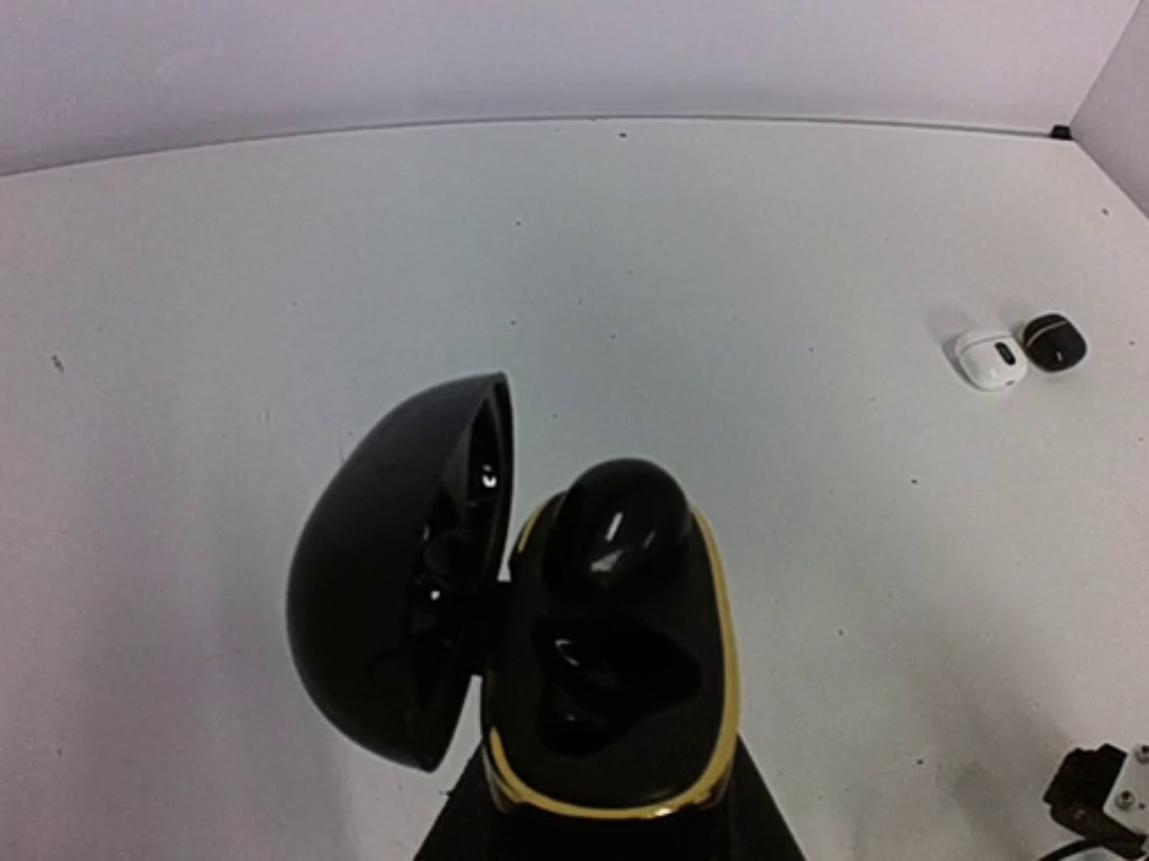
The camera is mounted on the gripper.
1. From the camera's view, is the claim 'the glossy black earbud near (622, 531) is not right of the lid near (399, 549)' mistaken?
yes
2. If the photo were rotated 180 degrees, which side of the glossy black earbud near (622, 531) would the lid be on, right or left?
right
